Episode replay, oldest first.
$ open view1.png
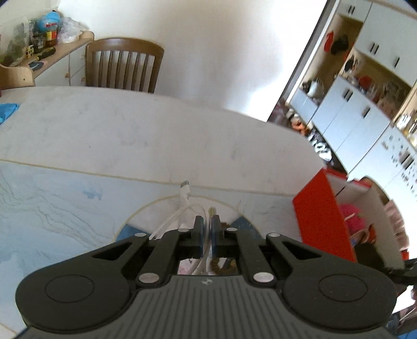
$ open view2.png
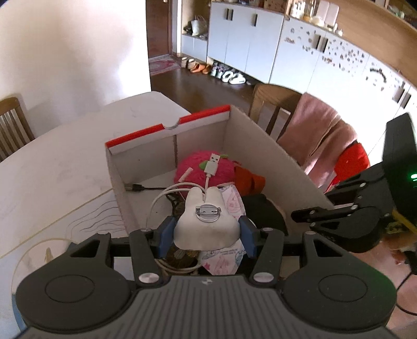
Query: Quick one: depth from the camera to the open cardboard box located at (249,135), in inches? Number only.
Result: 11.7
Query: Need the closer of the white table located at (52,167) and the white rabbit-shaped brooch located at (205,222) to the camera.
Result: white rabbit-shaped brooch
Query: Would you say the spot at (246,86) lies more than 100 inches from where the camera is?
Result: no
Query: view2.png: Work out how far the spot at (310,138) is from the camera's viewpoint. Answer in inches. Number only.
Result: 22.0
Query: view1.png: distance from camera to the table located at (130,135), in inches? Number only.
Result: 14.7
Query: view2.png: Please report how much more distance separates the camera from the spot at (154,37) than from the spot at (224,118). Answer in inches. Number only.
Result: 78.3
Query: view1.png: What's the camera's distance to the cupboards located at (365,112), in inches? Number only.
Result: 58.6
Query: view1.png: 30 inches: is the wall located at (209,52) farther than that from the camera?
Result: yes
